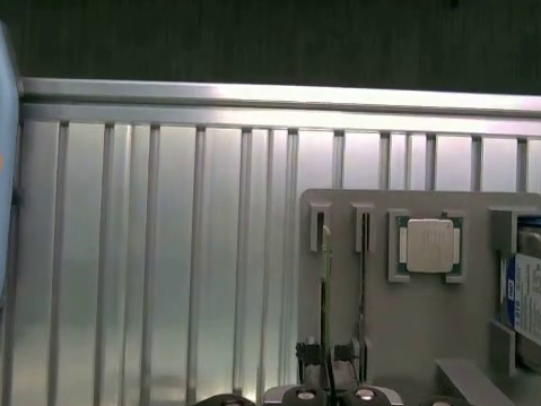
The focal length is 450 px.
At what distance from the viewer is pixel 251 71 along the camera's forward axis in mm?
1220

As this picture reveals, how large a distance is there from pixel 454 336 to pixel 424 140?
16.7cm

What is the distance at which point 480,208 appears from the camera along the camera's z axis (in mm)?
362

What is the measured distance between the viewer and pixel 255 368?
15.18 inches

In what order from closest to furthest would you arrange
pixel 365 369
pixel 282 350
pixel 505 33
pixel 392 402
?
pixel 392 402 < pixel 365 369 < pixel 282 350 < pixel 505 33

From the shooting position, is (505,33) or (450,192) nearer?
(450,192)

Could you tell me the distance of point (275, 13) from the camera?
122.2 centimetres

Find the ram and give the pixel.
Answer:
(325, 294)

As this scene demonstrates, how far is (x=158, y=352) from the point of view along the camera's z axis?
15.41 inches

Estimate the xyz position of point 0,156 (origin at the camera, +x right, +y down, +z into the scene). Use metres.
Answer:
(-0.213, -0.037, 0.366)

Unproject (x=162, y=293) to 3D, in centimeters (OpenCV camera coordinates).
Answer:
(-9.2, 7.7, 39.1)

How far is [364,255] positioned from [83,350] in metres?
0.254

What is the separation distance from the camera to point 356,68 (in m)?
1.204

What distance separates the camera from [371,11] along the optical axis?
3.959 ft

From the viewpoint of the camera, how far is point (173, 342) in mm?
390

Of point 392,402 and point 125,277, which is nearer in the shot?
point 392,402

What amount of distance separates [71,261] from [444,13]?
118.7cm

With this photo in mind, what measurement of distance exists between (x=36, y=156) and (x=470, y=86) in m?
1.126
